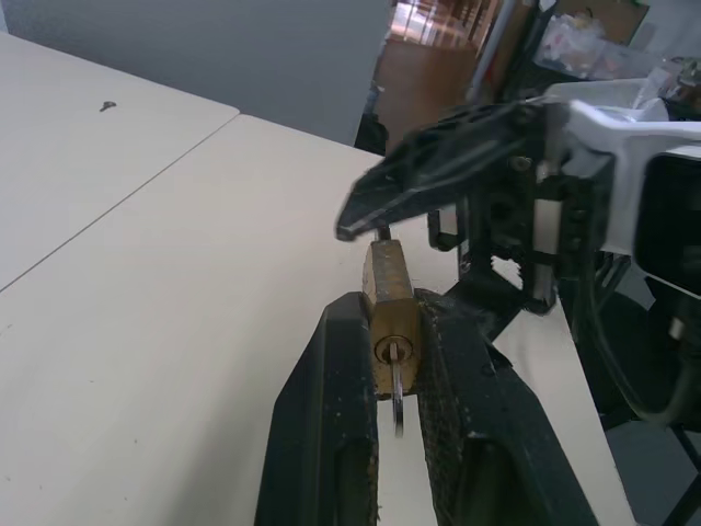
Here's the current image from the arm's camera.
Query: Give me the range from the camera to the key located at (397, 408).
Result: 3.5 in
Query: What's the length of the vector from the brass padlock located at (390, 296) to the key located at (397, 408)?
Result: 0.9 in
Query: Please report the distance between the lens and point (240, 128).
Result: 20.3 in
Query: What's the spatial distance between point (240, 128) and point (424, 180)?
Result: 17.9 in
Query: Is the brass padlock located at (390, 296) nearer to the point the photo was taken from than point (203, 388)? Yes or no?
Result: yes
